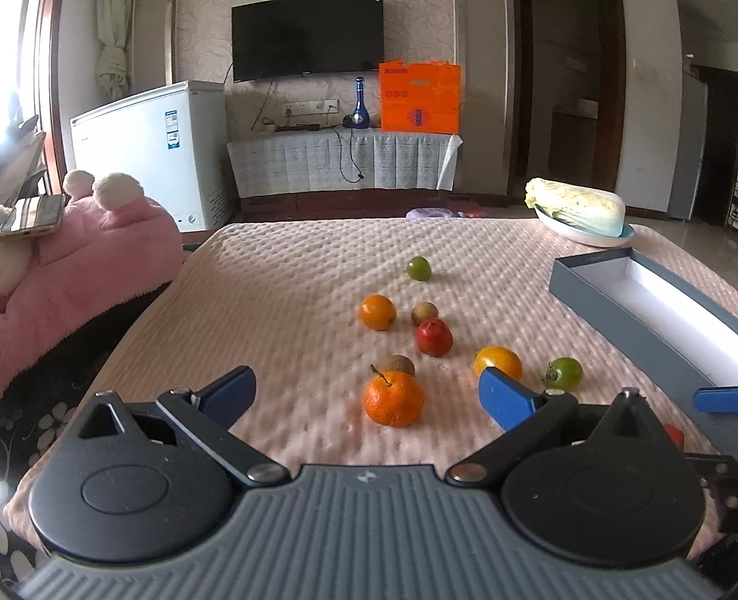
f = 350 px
**In the actual world, the plate seen at (575, 232) is how far from the stemmed orange seen at (394, 398)?
A: 440 millimetres
B: 628 millimetres**
A

**What's the depth to the plate?
A: 333 millimetres
B: 475 millimetres**
B

**Width across the stemmed orange, please.
A: 41 millimetres
B: 88 millimetres**
A

**Estimate how far from the lens the stemmed orange is.
A: 212 millimetres
B: 374 millimetres**
A

